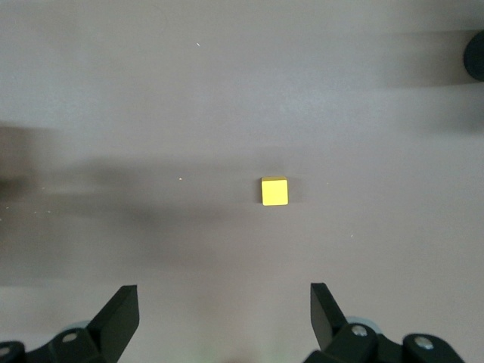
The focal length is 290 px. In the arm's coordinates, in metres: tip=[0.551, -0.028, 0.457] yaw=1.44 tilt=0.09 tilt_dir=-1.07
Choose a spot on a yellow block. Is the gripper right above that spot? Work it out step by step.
Yellow block: pixel (274, 185)
Going straight down, the gripper lands at: (252, 173)
Error right in the picture ≈ 0.045 m
Error up in the picture ≈ -0.018 m
Picture right, in the arm's axes = (cos(yaw), sin(yaw)) = (cos(1.44), sin(1.44)) = (0.130, 0.991)
Picture up, in the arm's axes = (-sin(yaw), cos(yaw)) = (-0.991, 0.130)
Move = error right × picture right + error up × picture up = 0.045 × (0.130, 0.991) + (-0.018) × (-0.991, 0.130) = (0.024, 0.042) m
New position = tip + move = (0.551, -0.028) + (0.024, 0.042) = (0.575, 0.014) m
Length of the move = √(0.024² + 0.042²) = 0.048 m
Lined up (within 0.02 m)? 0.048 ≥ 0.02, so no
